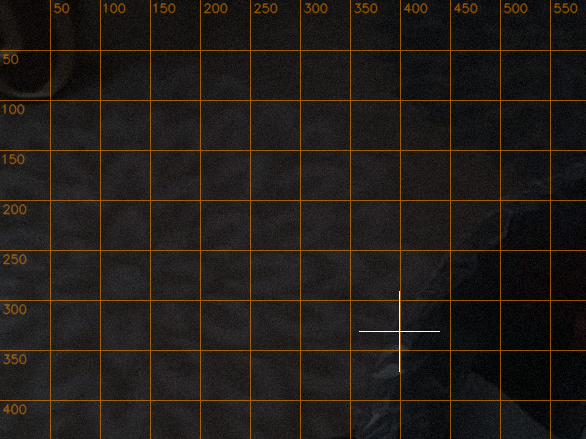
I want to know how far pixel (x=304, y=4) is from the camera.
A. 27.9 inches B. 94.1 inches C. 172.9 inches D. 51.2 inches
A. 27.9 inches
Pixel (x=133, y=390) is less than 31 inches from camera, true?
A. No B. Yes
B. Yes
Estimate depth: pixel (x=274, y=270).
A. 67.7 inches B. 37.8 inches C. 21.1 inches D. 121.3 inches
C. 21.1 inches
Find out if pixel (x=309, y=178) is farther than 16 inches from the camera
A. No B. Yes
B. Yes
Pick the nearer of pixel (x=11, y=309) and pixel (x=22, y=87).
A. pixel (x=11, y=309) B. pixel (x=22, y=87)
A. pixel (x=11, y=309)
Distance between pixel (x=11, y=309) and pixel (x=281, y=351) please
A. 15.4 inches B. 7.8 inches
B. 7.8 inches
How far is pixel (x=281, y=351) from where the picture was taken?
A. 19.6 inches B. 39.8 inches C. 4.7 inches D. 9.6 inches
A. 19.6 inches
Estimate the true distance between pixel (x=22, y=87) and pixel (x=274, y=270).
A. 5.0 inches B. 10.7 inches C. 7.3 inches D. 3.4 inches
B. 10.7 inches
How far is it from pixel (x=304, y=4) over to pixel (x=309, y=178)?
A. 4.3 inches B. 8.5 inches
B. 8.5 inches
